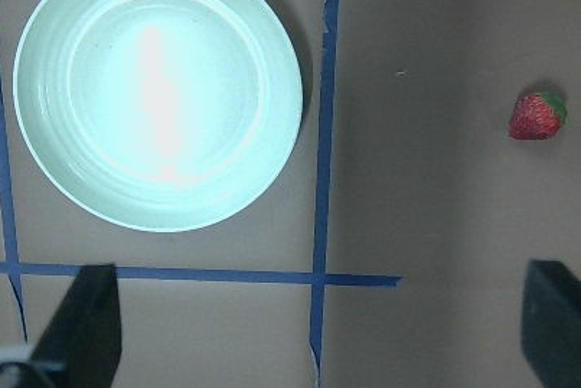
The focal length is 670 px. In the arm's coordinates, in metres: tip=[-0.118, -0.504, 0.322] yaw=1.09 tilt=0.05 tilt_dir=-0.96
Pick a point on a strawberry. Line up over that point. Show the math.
Strawberry: at (539, 114)
Spot straight below the gripper: (308, 56)
Offset right in the picture ≈ 0.152 m
Offset up in the picture ≈ -0.037 m
Picture right, in the arm's axes = (cos(yaw), sin(yaw)) = (cos(1.09), sin(1.09)) = (0.462, 0.887)
Picture up, in the arm's axes = (-sin(yaw), cos(yaw)) = (-0.887, 0.462)
Move = offset right × picture right + offset up × picture up = 0.152 × (0.462, 0.887) + (-0.037) × (-0.887, 0.462) = (0.103, 0.118) m
Goal = tip + move = (-0.118, -0.504) + (0.103, 0.118) = (-0.015, -0.386) m
Distance to move = √(0.103² + 0.118²) = 0.157 m
Already lined up (within 0.02 m)? 0.157 ≥ 0.02, so no
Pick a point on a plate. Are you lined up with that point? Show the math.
Plate: at (159, 75)
Spot straight below the gripper: (308, 56)
Offset right in the picture ≈ -0.104 m
Offset up in the picture ≈ -0.012 m
Picture right, in the arm's axes = (cos(yaw), sin(yaw)) = (cos(1.09), sin(1.09)) = (0.462, 0.887)
Picture up, in the arm's axes = (-sin(yaw), cos(yaw)) = (-0.887, 0.462)
Move = offset right × picture right + offset up × picture up = -0.104 × (0.462, 0.887) + (-0.012) × (-0.887, 0.462) = (-0.037, -0.098) m
Goal = tip + move = (-0.118, -0.504) + (-0.037, -0.098) = (-0.155, -0.602) m
Distance to move = √((-0.037)² + (-0.098)²) = 0.105 m
Lined up (within 0.02 m)? 0.105 ≥ 0.02, so no
